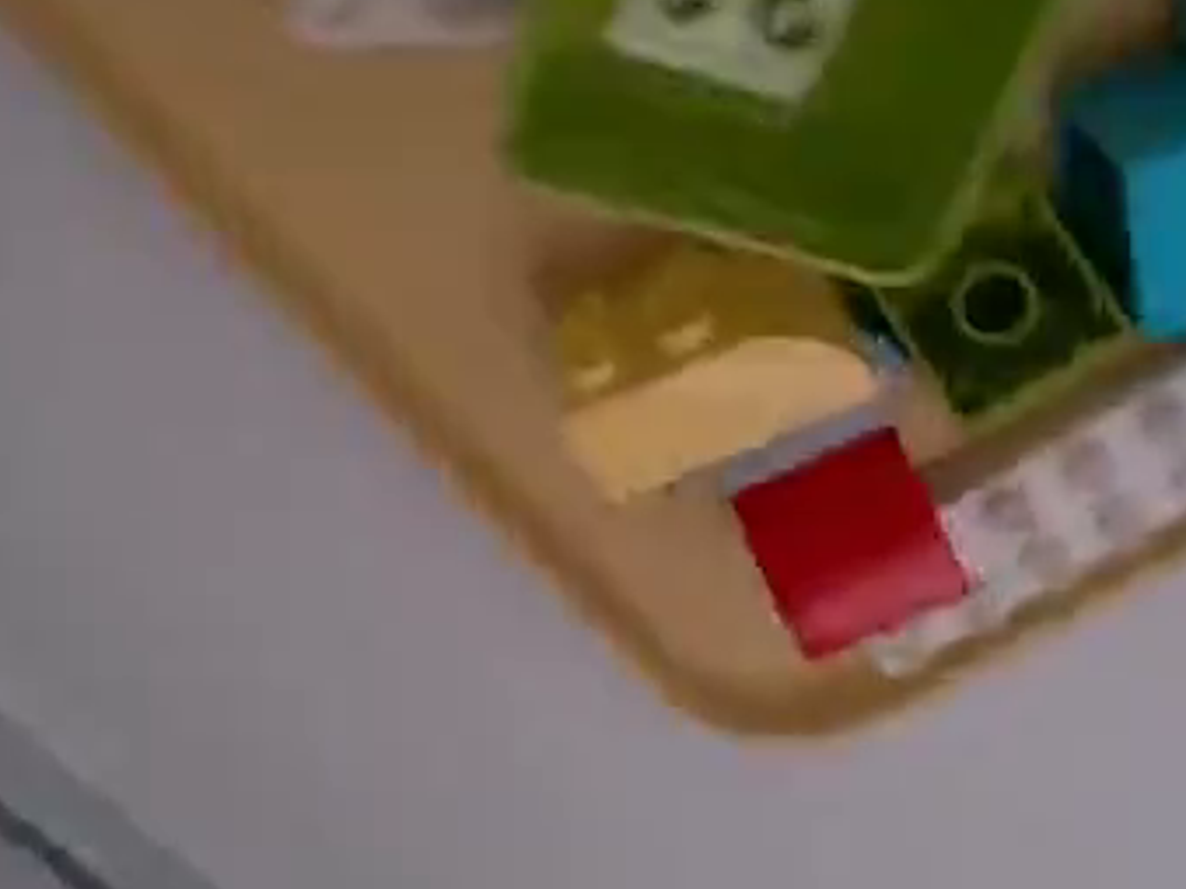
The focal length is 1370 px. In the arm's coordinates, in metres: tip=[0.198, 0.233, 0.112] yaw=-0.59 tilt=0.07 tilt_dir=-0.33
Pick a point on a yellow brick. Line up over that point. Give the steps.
Yellow brick: pixel (676, 323)
Spot straight below the gripper: (555, 208)
Error right in the image ≈ 0.019 m
Error up in the image ≈ -0.030 m
Image right, in the arm's axes = (cos(yaw), sin(yaw)) = (cos(-0.59), sin(-0.59)) = (0.831, -0.556)
Image up, in the arm's axes = (-sin(yaw), cos(yaw)) = (0.556, 0.831)
Move = error right · image right + error up · image up = 0.019 · (0.831, -0.556) + (-0.030) · (0.556, 0.831) = (-0.001, -0.035) m
New position = tip + move = (0.198, 0.233) + (-0.001, -0.035) = (0.197, 0.198) m
Distance to move = √((-0.001)² + (-0.035)²) = 0.035 m
Lined up to begin with (within 0.02 m)? 0.035 ≥ 0.02, so no
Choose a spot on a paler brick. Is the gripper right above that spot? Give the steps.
Paler brick: pixel (729, 414)
Spot straight below the gripper: (555, 208)
Error right in the image ≈ 0.028 m
Error up in the image ≈ -0.045 m
Image right, in the arm's axes = (cos(yaw), sin(yaw)) = (cos(-0.59), sin(-0.59)) = (0.831, -0.556)
Image up, in the arm's axes = (-sin(yaw), cos(yaw)) = (0.556, 0.831)
Move = error right · image right + error up · image up = 0.028 · (0.831, -0.556) + (-0.045) · (0.556, 0.831) = (-0.002, -0.053) m
New position = tip + move = (0.198, 0.233) + (-0.002, -0.053) = (0.196, 0.180) m
Distance to move = √((-0.002)² + (-0.053)²) = 0.053 m
Lined up (within 0.02 m)? 0.053 ≥ 0.02, so no
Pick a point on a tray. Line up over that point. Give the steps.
Tray: pixel (204, 110)
Spot straight below the gripper: (555, 208)
Error right in the image ≈ -0.054 m
Error up in the image ≈ 0.000 m
Image right, in the arm's axes = (cos(yaw), sin(yaw)) = (cos(-0.59), sin(-0.59)) = (0.831, -0.556)
Image up, in the arm's axes = (-sin(yaw), cos(yaw)) = (0.556, 0.831)
Move = error right · image right + error up · image up = -0.054 · (0.831, -0.556) + 0.000 · (0.556, 0.831) = (-0.045, 0.030) m
New position = tip + move = (0.198, 0.233) + (-0.045, 0.030) = (0.153, 0.263) m
Distance to move = √((-0.045)² + 0.030²) = 0.054 m
Lined up to begin with (within 0.02 m)? 0.054 ≥ 0.02, so no
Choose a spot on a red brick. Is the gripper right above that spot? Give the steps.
Red brick: pixel (851, 540)
Spot straight below the gripper: (555, 208)
Error right in the image ≈ 0.051 m
Error up in the image ≈ -0.076 m
Image right, in the arm's axes = (cos(yaw), sin(yaw)) = (cos(-0.59), sin(-0.59)) = (0.831, -0.556)
Image up, in the arm's axes = (-sin(yaw), cos(yaw)) = (0.556, 0.831)
Move = error right · image right + error up · image up = 0.051 · (0.831, -0.556) + (-0.076) · (0.556, 0.831) = (0.000, -0.092) m
New position = tip + move = (0.198, 0.233) + (0.000, -0.092) = (0.198, 0.141) m
Distance to move = √(0.000² + (-0.092)²) = 0.092 m
Lined up (within 0.02 m)? 0.092 ≥ 0.02, so no
